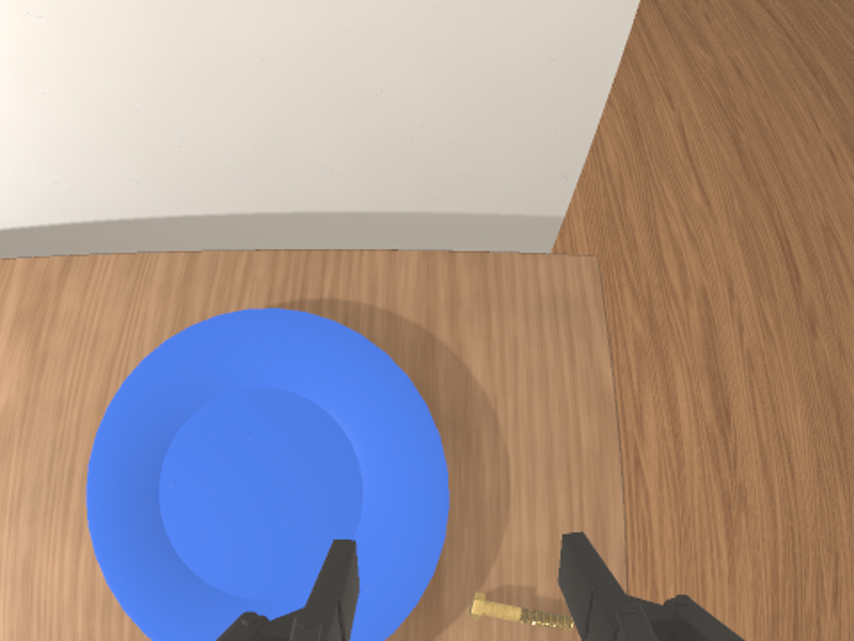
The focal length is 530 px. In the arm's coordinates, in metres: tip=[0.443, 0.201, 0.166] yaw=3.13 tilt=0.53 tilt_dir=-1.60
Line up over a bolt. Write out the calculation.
Bolt: pixel (516, 613)
Spot straight below the gripper: (447, 559)
Offset right in the image ≈ 0.033 m
Offset up in the image ≈ -0.030 m
Image right, in the arm's axes = (cos(yaw), sin(yaw)) = (cos(3.13), sin(3.13)) = (-1.000, 0.012)
Image up, in the arm's axes = (-sin(yaw), cos(yaw)) = (-0.012, -1.000)
Move = offset right × image right + offset up × image up = 0.033 × (-1.000, 0.012) + (-0.030) × (-0.012, -1.000) = (-0.033, 0.030) m
Goal = tip + move = (0.443, 0.201) + (-0.033, 0.030) = (0.410, 0.231) m
Length of the move = √((-0.033)² + 0.030²) = 0.045 m
Lined up before the move (within 0.02 m)? 0.045 ≥ 0.02, so no
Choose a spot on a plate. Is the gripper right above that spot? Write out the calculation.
Plate: pixel (264, 476)
Spot straight below the gripper: (447, 559)
Offset right in the image ≈ -0.097 m
Offset up in the image ≈ 0.043 m
Image right, in the arm's axes = (cos(yaw), sin(yaw)) = (cos(3.13), sin(3.13)) = (-1.000, 0.012)
Image up, in the arm's axes = (-sin(yaw), cos(yaw)) = (-0.012, -1.000)
Move = offset right × image right + offset up × image up = -0.097 × (-1.000, 0.012) + 0.043 × (-0.012, -1.000) = (0.096, -0.044) m
Goal = tip + move = (0.443, 0.201) + (0.096, -0.044) = (0.539, 0.157) m
Length of the move = √(0.096² + (-0.044)²) = 0.106 m
Lined up (within 0.02 m)? 0.106 ≥ 0.02, so no
